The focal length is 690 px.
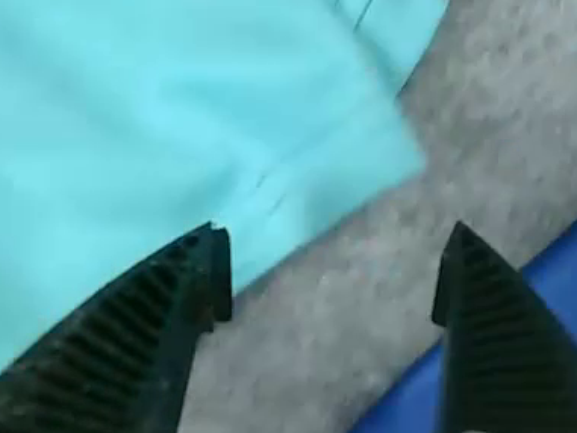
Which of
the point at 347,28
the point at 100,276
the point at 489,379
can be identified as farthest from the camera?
the point at 100,276

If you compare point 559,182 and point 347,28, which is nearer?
point 347,28

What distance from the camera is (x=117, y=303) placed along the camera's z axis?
10.8cm

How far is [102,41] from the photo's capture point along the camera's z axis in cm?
17.6

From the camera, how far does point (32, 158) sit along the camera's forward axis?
18.9cm

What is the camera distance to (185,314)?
0.369 ft

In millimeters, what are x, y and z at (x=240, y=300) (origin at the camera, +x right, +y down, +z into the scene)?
(-15, 26, 217)

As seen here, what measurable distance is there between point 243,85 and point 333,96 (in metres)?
0.024

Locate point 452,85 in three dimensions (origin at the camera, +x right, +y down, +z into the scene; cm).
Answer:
(4.6, -3.7, 19.2)

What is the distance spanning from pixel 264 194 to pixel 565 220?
93 millimetres

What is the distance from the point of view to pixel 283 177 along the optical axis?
191mm

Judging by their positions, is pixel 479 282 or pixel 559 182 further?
pixel 559 182

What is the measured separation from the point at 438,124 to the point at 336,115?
33mm

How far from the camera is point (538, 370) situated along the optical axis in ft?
0.314

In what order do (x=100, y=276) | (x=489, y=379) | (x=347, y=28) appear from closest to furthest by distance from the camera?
(x=489, y=379), (x=347, y=28), (x=100, y=276)

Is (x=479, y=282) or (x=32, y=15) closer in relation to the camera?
(x=479, y=282)

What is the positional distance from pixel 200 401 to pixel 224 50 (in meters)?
0.118

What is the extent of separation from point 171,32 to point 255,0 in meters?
0.023

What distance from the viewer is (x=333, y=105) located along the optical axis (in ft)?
0.597

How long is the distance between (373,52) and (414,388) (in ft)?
0.356

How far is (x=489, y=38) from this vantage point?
0.613 ft

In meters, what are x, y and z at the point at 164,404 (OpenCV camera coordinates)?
(-0.017, 0.026, 0.099)

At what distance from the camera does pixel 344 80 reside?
0.178m
